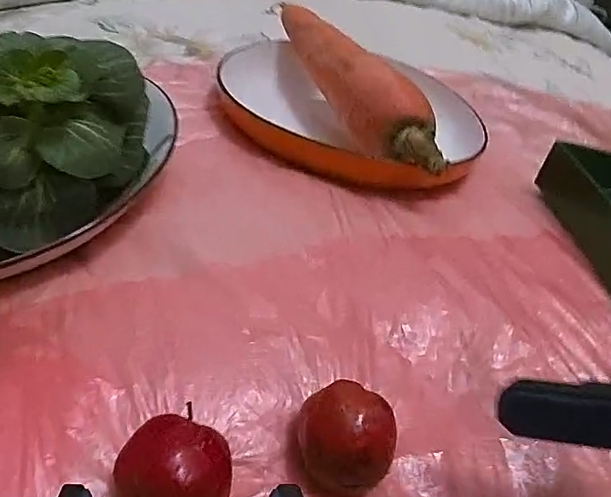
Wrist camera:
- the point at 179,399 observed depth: 0.161 m
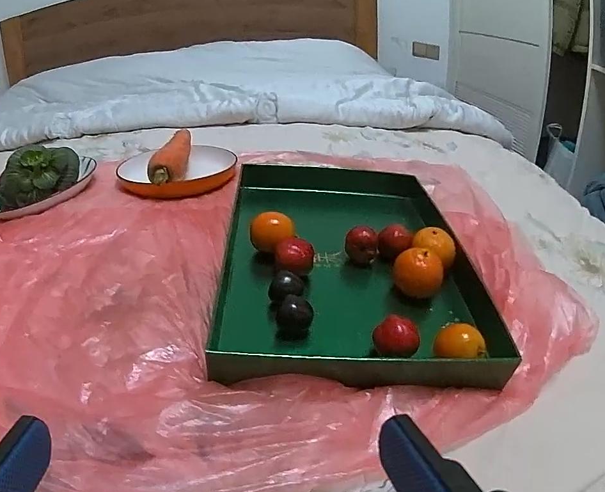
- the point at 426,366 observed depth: 0.238 m
